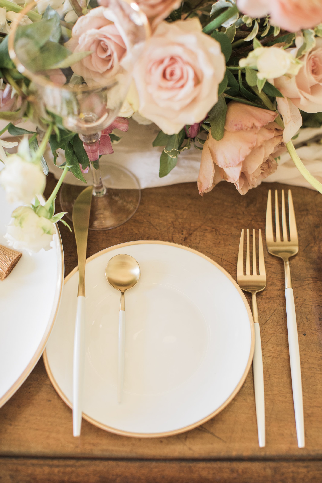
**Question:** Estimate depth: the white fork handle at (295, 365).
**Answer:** The distance between the camera and the white fork handle at (295, 365) comes out to 34.0 centimeters.

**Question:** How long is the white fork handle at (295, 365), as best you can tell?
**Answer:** Judging from the image, the white fork handle at (295, 365) is about 12.4 centimeters long.

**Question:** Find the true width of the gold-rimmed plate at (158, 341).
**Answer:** The gold-rimmed plate at (158, 341) has a width of 16.4 centimeters.

